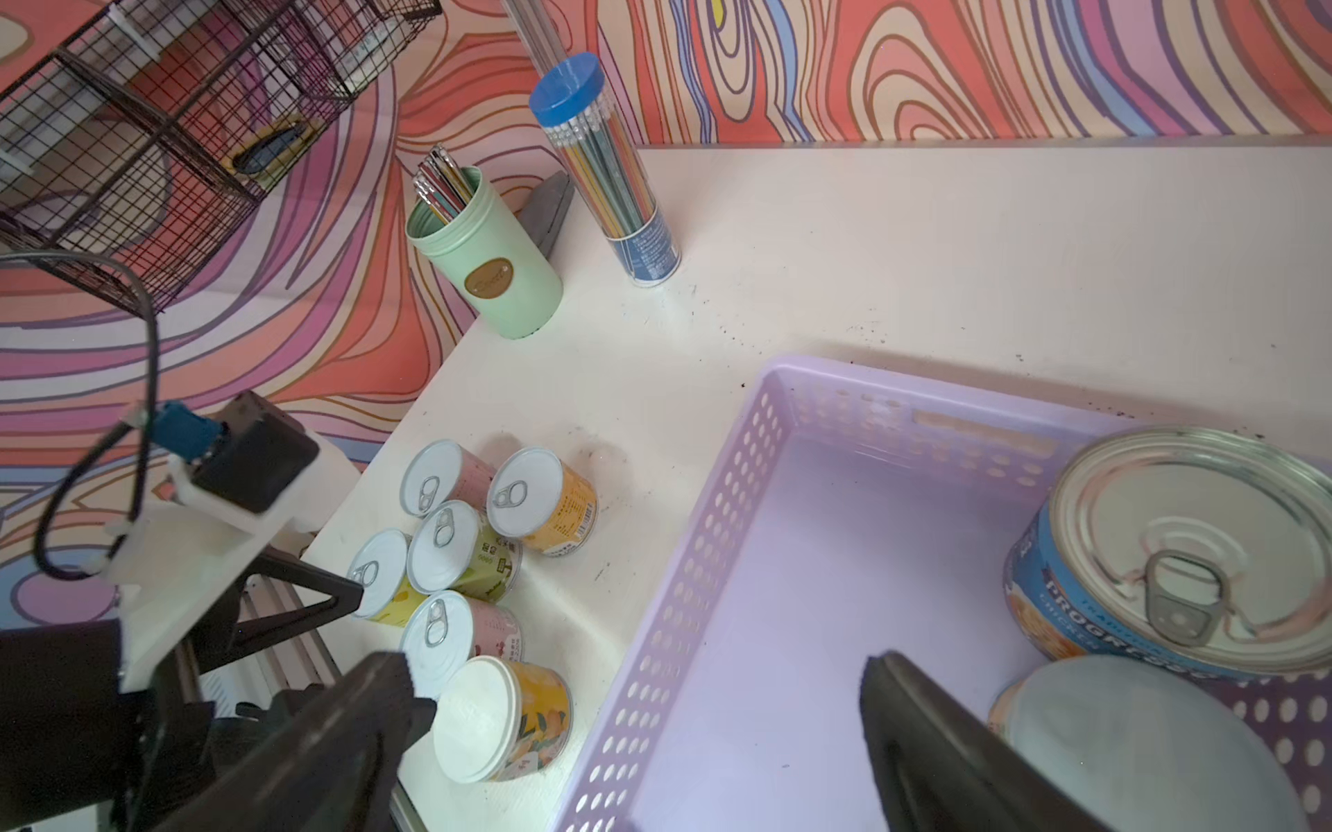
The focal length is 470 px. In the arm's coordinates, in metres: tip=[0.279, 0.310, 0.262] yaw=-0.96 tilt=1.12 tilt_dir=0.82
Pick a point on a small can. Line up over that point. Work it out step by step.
Small can: at (543, 500)
Where the gripper would land: (805, 738)
Error right in the image ~ -0.172 m
Error up in the image ~ 0.151 m
Image right, in the arm's axes = (cos(yaw), sin(yaw)) = (cos(-0.96), sin(-0.96)) = (0.574, -0.819)
Image up, in the arm's axes = (-sin(yaw), cos(yaw)) = (0.819, 0.574)
Move = error right * image right + error up * image up = -0.172 * (0.574, -0.819) + 0.151 * (0.819, 0.574) = (0.025, 0.228) m
Target = tip + move = (0.279, 0.310) + (0.025, 0.228) = (0.304, 0.538) m
Length of the move = sqrt(0.025**2 + 0.228**2) = 0.229 m
Lined up before the move (within 0.02 m)? 0.229 >= 0.02, so no
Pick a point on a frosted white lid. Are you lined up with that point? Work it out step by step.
Frosted white lid: at (474, 729)
Where the gripper would land: (805, 738)
Error right in the image ~ -0.196 m
Error up in the image ~ 0.003 m
Image right, in the arm's axes = (cos(yaw), sin(yaw)) = (cos(-0.96), sin(-0.96)) = (0.574, -0.819)
Image up, in the arm's axes = (-sin(yaw), cos(yaw)) = (0.819, 0.574)
Move = error right * image right + error up * image up = -0.196 * (0.574, -0.819) + 0.003 * (0.819, 0.574) = (-0.110, 0.162) m
Target = tip + move = (0.279, 0.310) + (-0.110, 0.162) = (0.169, 0.472) m
Length of the move = sqrt((-0.110)**2 + 0.162**2) = 0.196 m
Lined up (within 0.02 m)? 0.196 >= 0.02, so no
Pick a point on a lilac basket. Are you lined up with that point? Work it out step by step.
Lilac basket: at (881, 480)
Where the gripper would land: (805, 738)
Error right in the image ~ 0.080 m
Error up in the image ~ 0.146 m
Image right, in the arm's axes = (cos(yaw), sin(yaw)) = (cos(-0.96), sin(-0.96)) = (0.574, -0.819)
Image up, in the arm's axes = (-sin(yaw), cos(yaw)) = (0.819, 0.574)
Move = error right * image right + error up * image up = 0.080 * (0.574, -0.819) + 0.146 * (0.819, 0.574) = (0.165, 0.018) m
Target = tip + move = (0.279, 0.310) + (0.165, 0.018) = (0.444, 0.328) m
Length of the move = sqrt(0.165**2 + 0.018**2) = 0.166 m
Lined up (within 0.02 m)? 0.166 >= 0.02, so no
